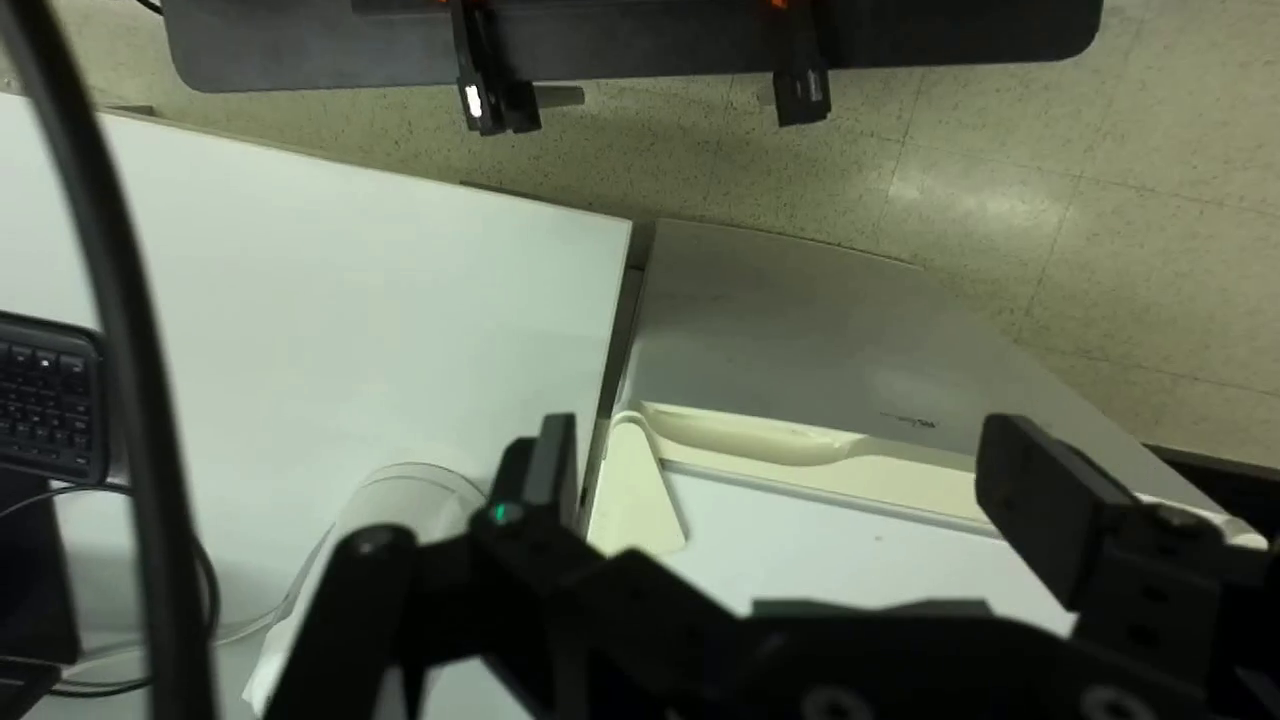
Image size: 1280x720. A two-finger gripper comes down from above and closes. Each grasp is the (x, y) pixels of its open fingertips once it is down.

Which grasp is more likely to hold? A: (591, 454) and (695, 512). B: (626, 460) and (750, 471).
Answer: A

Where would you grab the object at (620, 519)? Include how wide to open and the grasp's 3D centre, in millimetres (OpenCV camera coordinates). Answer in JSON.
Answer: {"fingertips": [[591, 477], [689, 490]], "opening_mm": 71, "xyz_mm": [-1, 88, 530]}

